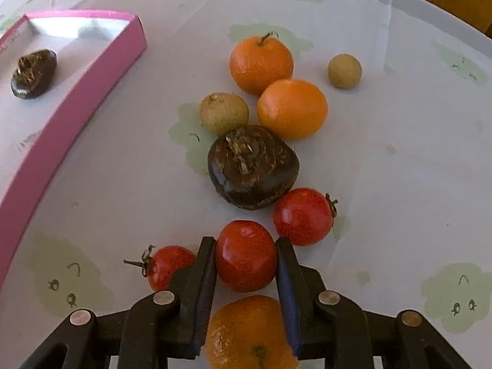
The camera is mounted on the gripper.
How wide does the hand have to open to take the red fruit located at [245, 246], in centimeters? No need to be exact. Digits only.
Answer: 2
How far from the camera would you say the round red tomato located at [159, 266] is, in centimeters? No need to be exact. Digits only.
Answer: 11
How far back from the lens is the orange located at [292, 107], in centimeters? No need to be exact. Digits only.
Answer: 14
